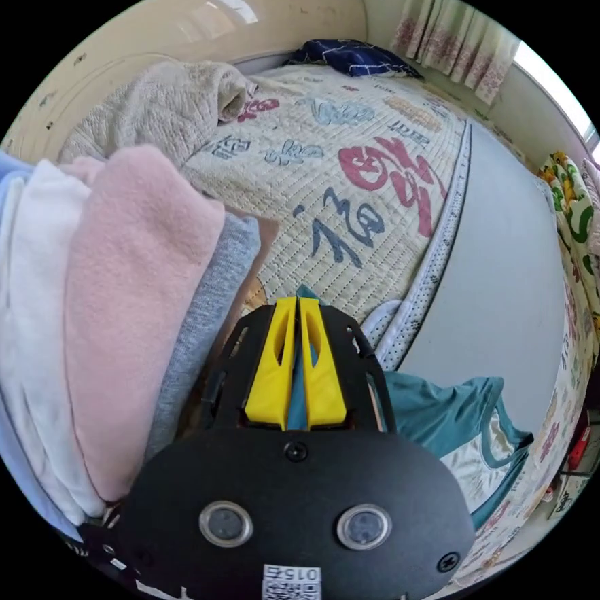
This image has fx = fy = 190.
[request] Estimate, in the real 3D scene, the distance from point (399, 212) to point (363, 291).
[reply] 12.9 cm
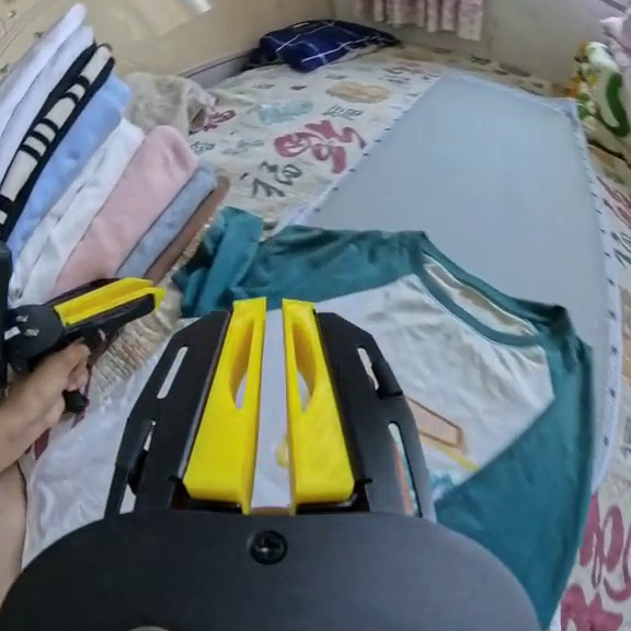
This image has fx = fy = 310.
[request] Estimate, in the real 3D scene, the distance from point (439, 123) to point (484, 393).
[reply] 65.1 cm
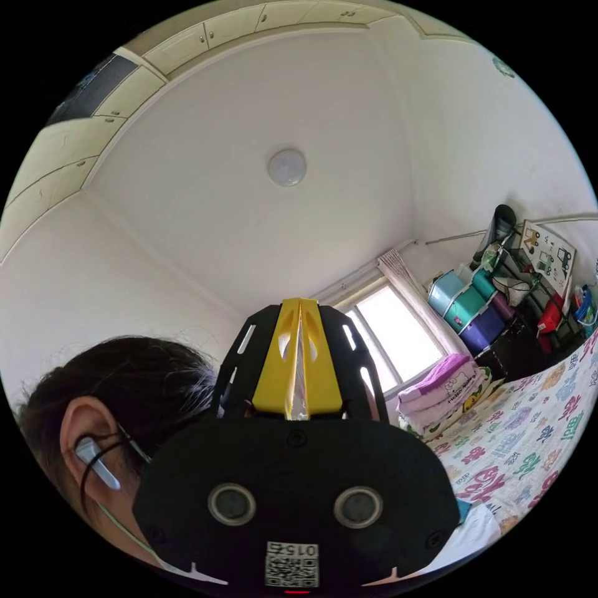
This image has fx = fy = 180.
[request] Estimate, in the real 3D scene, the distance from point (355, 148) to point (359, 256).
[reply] 169.7 cm
